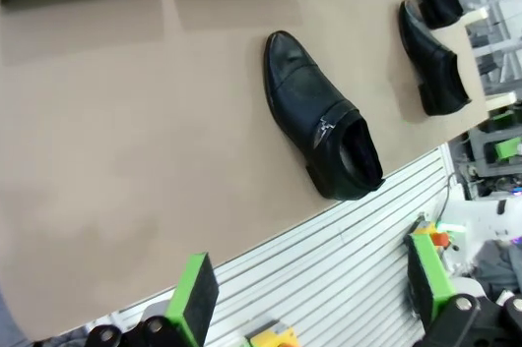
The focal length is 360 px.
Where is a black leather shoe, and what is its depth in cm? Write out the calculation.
Pixel: (320, 121)
Endpoints: (268, 37), (365, 193)
Apparent size = √((365 − 268)² + (193 − 37)²) = 184 px
Physical size ≈ 26.8 cm
Distance from the camera = focal length × physical size ÷ apparent size = 360 × 26.8 ÷ 184 = 52.4 cm
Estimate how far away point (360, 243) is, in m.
0.792
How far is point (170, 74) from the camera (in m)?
0.428
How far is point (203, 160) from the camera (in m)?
0.445
